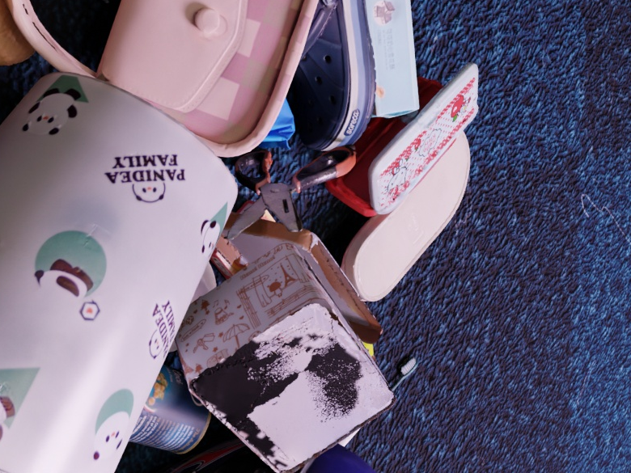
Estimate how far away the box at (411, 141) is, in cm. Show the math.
Edges: (475, 64), (345, 203)
Actual span: about 21.3 cm
Apparent span = sqrt((475 - 345)^2 + (203 - 64)^2) = 190 px
Focal length: about 740 px
Distance from the camera = focal length * actual span / apparent span = 740 * 21.3 / 190 = 83.0 cm
